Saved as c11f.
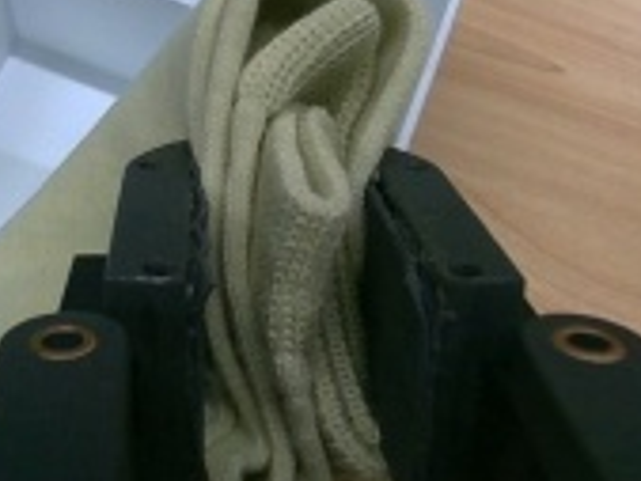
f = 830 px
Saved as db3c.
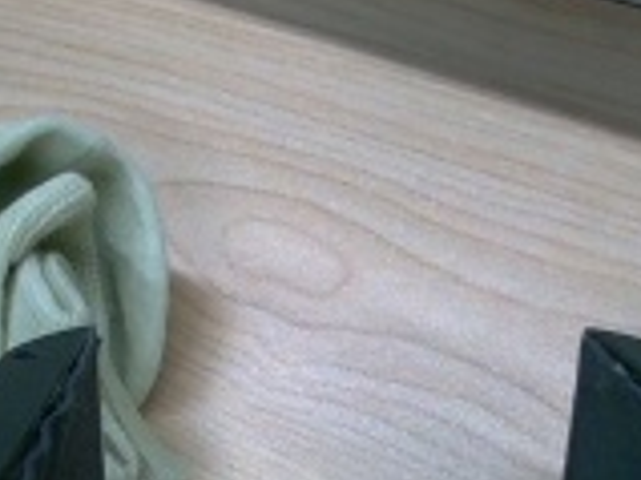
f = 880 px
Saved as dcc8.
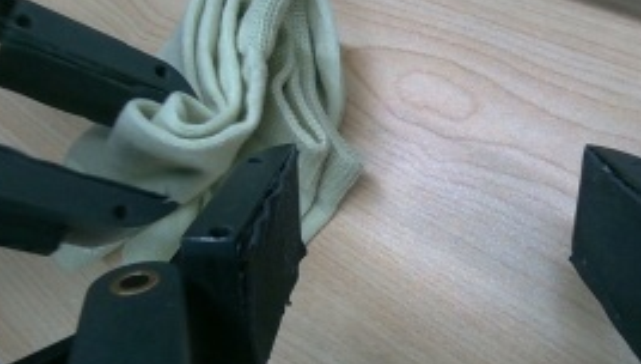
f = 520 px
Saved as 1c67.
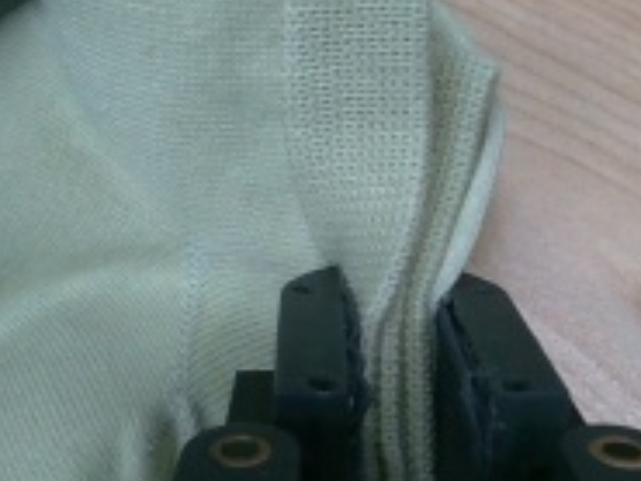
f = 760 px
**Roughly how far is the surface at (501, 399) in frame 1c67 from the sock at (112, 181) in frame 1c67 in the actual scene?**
5.9 centimeters.

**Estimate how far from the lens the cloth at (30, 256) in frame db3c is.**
11.7 centimeters.

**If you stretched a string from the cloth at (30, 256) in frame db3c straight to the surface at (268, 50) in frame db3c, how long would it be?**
7.7 centimeters.

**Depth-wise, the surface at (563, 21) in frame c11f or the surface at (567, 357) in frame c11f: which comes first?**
The surface at (567, 357) in frame c11f.

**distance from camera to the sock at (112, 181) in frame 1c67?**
10.0 centimeters.

